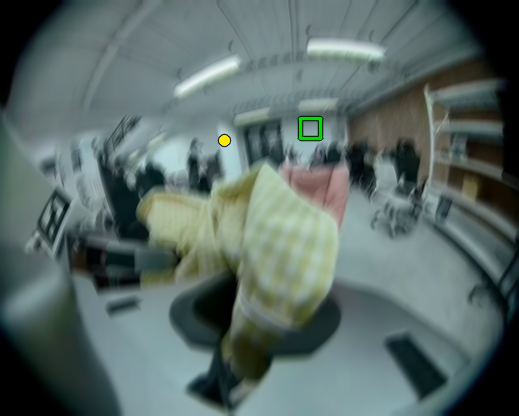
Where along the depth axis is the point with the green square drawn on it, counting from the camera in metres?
around 4.54 metres

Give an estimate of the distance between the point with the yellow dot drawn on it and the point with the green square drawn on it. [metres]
around 3.67 metres

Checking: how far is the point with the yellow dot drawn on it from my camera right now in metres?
around 3.90 metres

